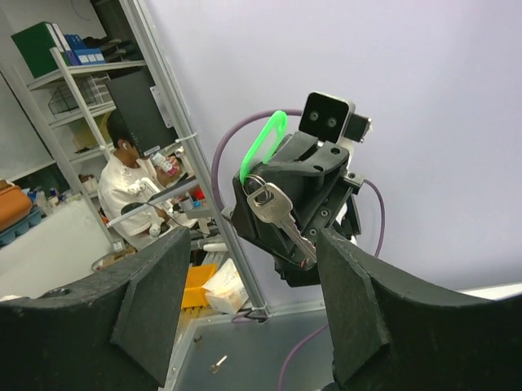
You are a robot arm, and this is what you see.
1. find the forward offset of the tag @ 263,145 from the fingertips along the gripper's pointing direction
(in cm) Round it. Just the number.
5
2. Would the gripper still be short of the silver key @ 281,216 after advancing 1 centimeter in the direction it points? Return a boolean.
true
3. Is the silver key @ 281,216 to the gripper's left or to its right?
right
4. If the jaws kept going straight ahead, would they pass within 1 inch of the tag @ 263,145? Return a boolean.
true
